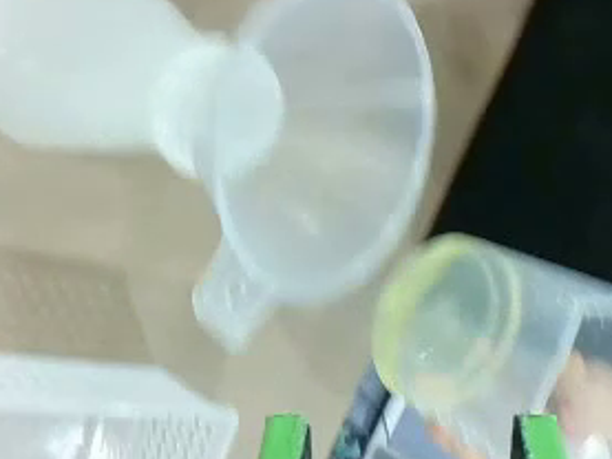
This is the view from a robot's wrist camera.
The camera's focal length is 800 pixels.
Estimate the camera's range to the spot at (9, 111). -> 38.6 cm
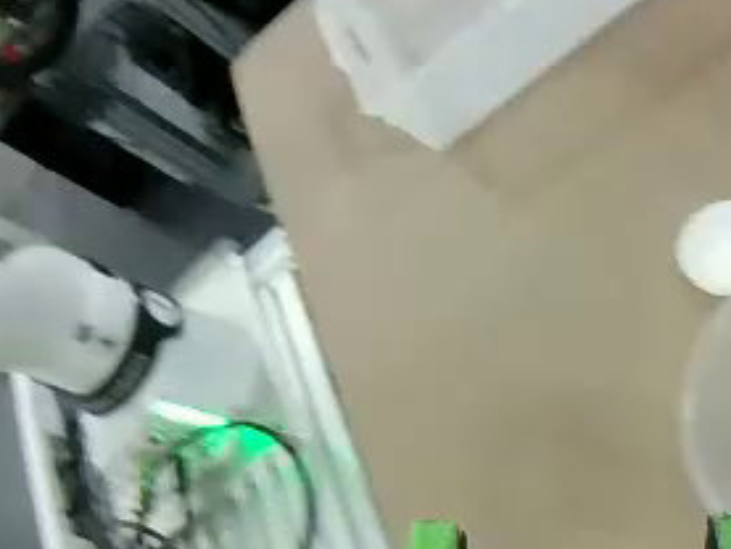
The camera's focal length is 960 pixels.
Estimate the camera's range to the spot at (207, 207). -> 259.3 cm
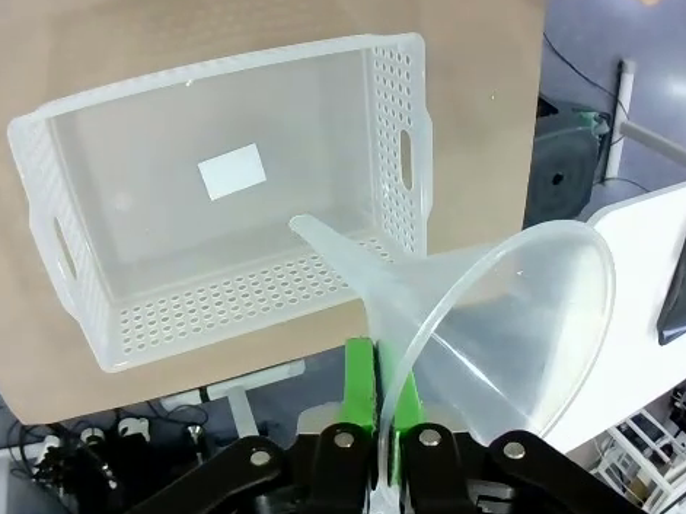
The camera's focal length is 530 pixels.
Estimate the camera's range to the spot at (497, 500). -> 9.7 cm
